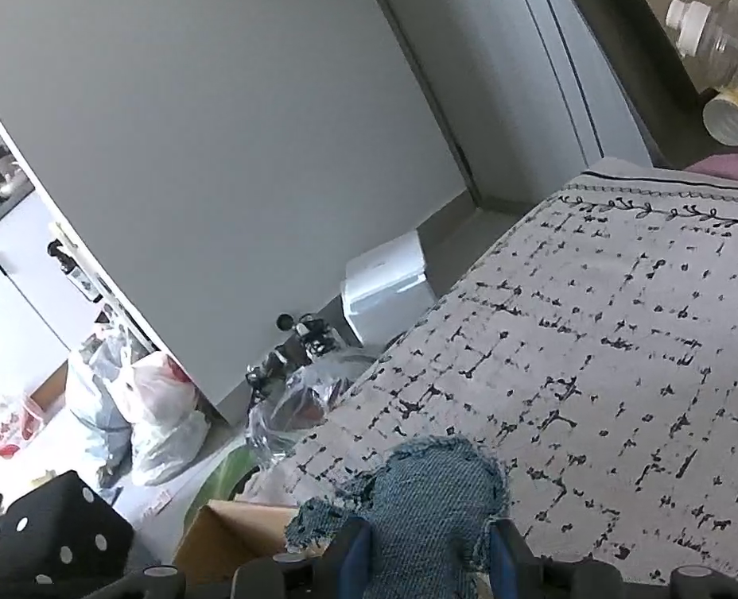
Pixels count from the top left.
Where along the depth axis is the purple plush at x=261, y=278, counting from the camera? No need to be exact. I can't see the purple plush here.
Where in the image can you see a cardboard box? x=230, y=530
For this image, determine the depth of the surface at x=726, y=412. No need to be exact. 0.3 meters, roughly.
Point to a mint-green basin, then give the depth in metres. This photo doesn't show any mint-green basin.
